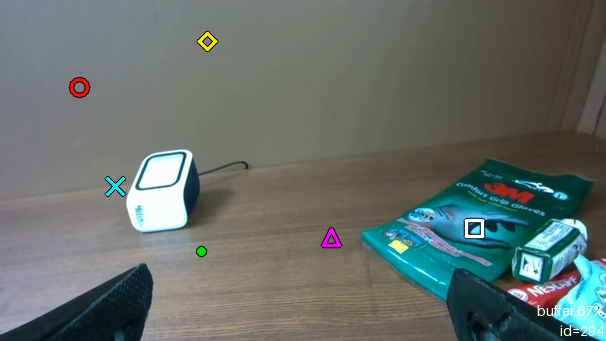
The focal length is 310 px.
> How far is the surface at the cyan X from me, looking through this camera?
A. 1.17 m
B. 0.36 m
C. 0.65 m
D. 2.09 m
C
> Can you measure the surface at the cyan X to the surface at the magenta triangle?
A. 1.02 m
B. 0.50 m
B
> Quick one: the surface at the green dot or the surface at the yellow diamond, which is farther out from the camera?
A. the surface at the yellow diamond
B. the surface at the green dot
A
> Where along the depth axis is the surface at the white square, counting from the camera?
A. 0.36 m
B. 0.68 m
A
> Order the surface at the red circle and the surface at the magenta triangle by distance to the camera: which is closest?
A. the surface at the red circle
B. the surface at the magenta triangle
B
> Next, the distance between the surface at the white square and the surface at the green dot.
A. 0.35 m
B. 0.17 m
A
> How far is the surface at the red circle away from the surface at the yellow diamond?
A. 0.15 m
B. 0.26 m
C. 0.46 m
B
